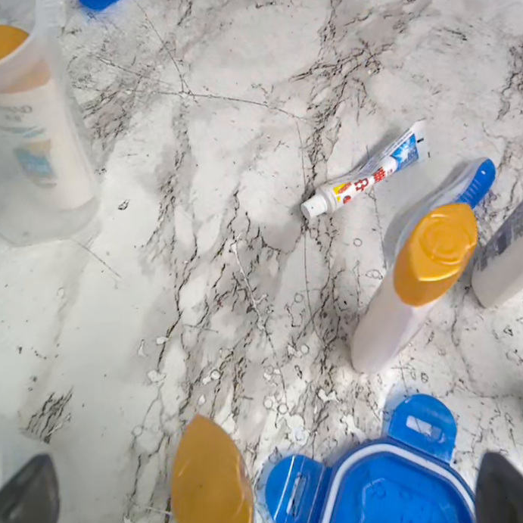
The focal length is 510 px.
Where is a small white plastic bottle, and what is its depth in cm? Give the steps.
Location: (438, 248)
Endpoints: (389, 273), (435, 301)
Size in the image = √((435 - 389)² + (301 - 273)²) = 54 px
Actual size ≈ 1.9 cm
Distance from the camera = focal length · actual size / size in the image = 510 · 1.9 / 54 = 17.9 cm
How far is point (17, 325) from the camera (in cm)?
27.9
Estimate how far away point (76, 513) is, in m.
0.24
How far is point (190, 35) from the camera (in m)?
0.40
